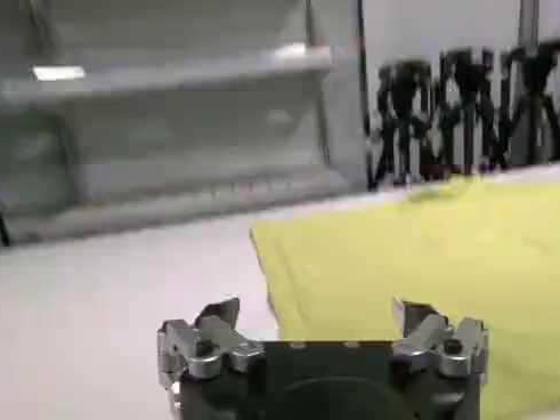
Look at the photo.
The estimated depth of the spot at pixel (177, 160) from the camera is 1.10 m.
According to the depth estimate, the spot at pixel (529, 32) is 1.62 m from the camera.
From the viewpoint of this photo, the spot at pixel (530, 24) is 1.63 m away.
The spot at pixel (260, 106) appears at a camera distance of 1.09 m.
